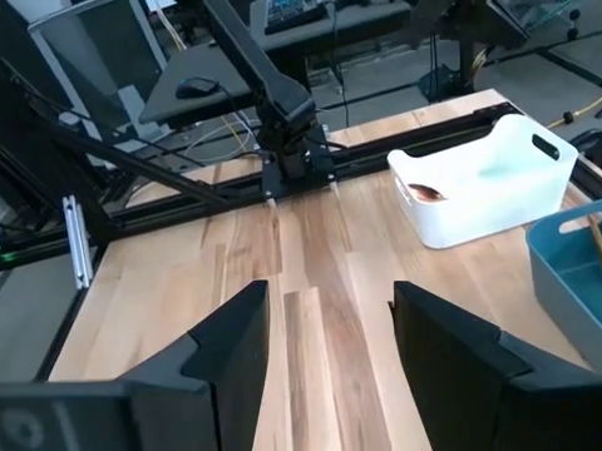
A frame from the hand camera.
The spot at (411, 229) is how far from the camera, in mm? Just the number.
556

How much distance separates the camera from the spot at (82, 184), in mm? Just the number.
660

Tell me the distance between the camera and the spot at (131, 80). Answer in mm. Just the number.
1846

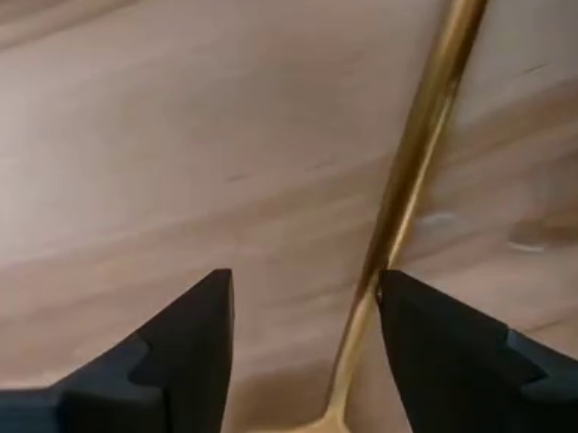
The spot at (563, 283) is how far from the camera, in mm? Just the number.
125

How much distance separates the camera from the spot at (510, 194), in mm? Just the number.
116

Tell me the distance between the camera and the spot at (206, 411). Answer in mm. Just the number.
78

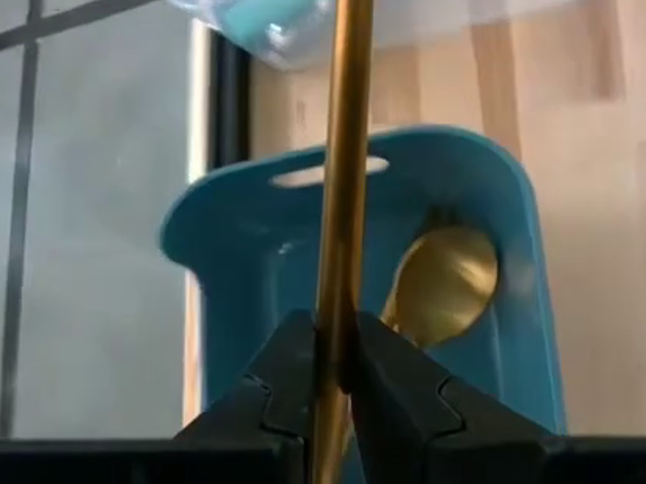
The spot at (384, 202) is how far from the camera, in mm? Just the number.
228

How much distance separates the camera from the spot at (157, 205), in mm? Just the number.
1366

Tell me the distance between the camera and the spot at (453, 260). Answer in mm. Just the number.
209

